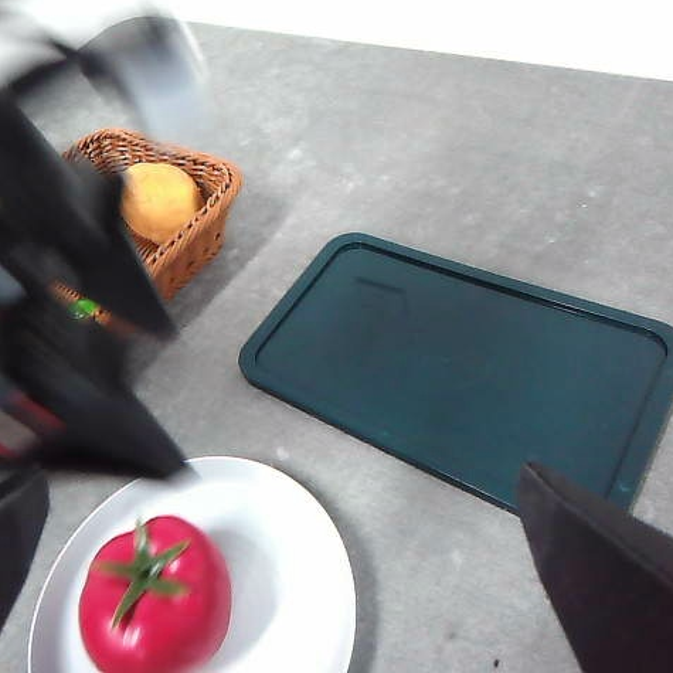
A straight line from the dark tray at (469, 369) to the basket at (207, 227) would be 8.7 inches long.
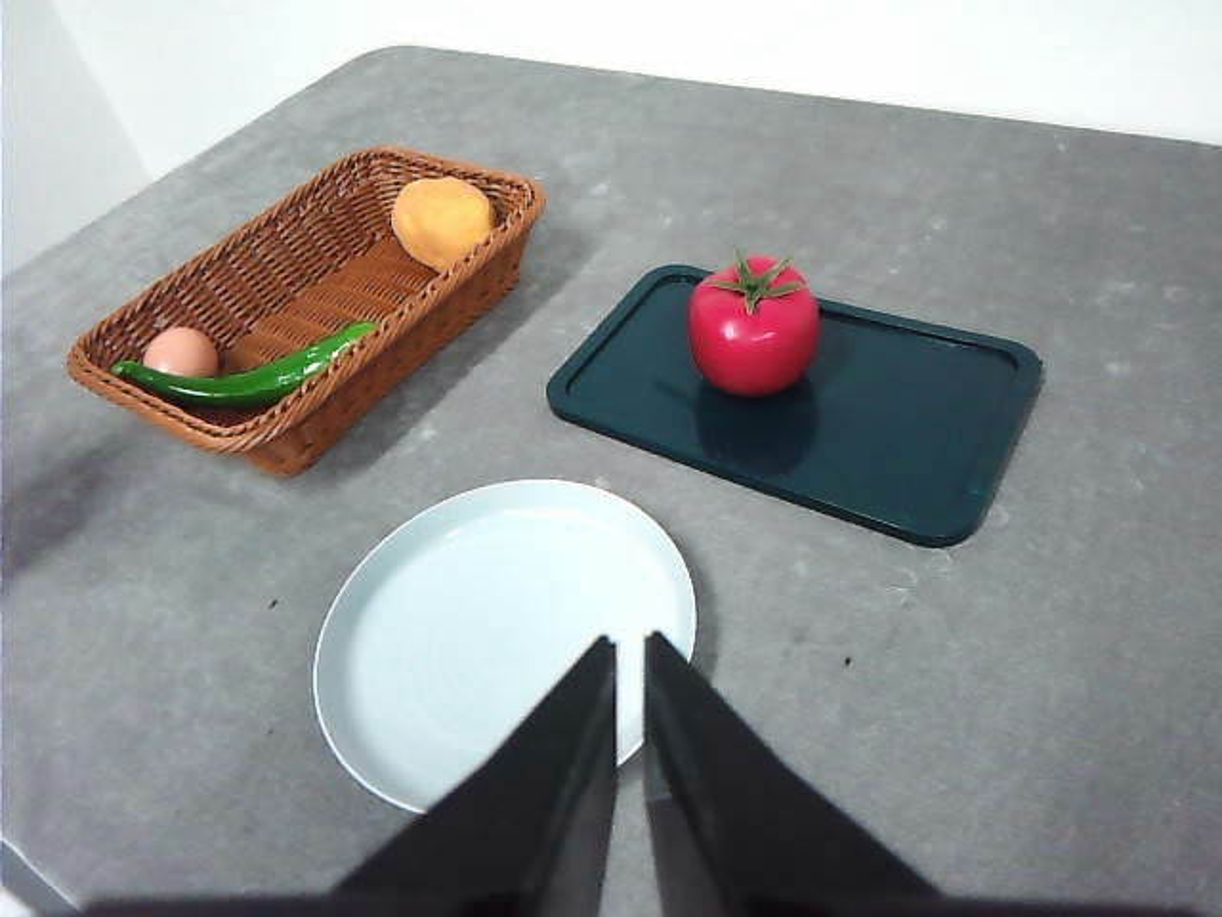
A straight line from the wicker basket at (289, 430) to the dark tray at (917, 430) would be 13.9 inches long.
